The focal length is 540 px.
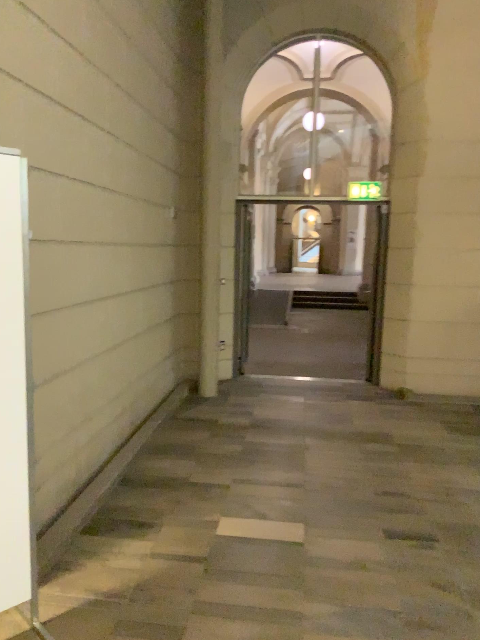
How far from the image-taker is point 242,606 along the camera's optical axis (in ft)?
7.98

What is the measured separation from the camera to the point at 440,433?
15.5 ft

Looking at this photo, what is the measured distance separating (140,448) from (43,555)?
58.5 inches

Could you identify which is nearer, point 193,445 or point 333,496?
point 333,496

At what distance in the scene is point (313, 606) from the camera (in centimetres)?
244

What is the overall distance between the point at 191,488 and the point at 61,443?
2.99 ft

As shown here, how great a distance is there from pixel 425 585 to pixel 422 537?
45cm

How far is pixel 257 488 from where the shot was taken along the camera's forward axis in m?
3.59

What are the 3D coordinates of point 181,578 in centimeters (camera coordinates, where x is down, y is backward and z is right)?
(125, -262, -28)

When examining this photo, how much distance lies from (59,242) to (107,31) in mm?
1599

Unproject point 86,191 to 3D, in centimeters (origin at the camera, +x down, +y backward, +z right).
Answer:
(-81, -338, -96)

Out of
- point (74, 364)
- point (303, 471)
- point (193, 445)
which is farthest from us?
point (193, 445)

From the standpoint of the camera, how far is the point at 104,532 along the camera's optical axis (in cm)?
299

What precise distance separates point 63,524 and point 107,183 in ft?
7.19

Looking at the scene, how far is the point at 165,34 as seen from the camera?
4.87 m

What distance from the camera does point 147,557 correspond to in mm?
2776

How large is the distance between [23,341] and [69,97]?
167cm

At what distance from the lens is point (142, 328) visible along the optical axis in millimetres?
4737

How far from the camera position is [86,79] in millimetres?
3264

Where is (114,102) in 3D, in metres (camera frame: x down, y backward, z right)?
(-1.52, -3.75, -0.88)

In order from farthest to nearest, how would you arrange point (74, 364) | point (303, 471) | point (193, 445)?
point (193, 445) > point (303, 471) > point (74, 364)
